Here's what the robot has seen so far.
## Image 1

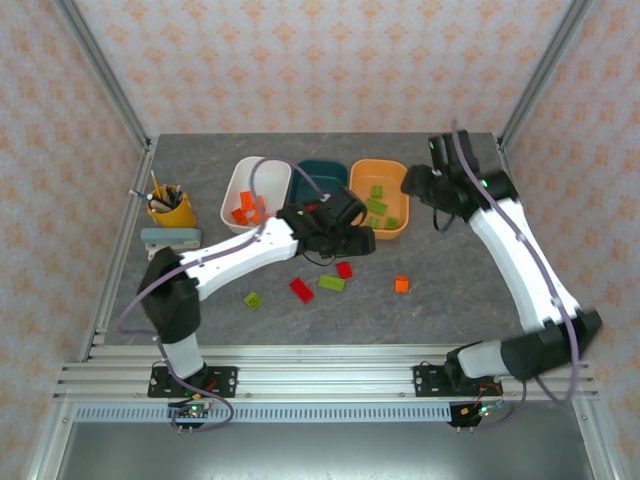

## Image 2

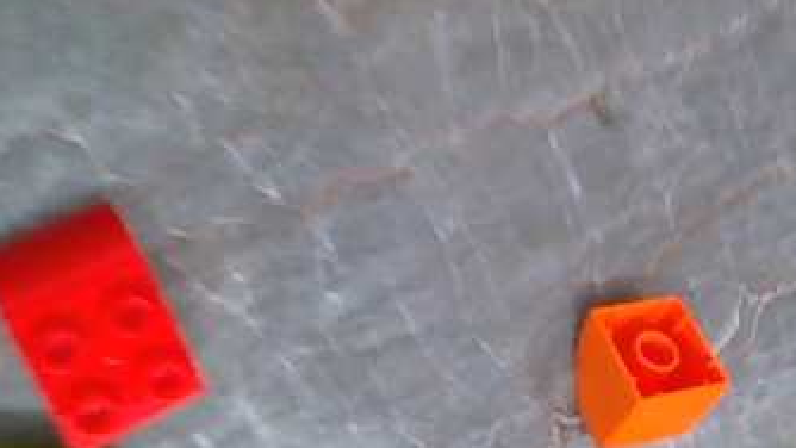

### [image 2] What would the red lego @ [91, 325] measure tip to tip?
Approximately 0.051 m.

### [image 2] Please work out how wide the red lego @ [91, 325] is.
Approximately 0.031 m.

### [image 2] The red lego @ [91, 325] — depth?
Approximately 0.200 m.

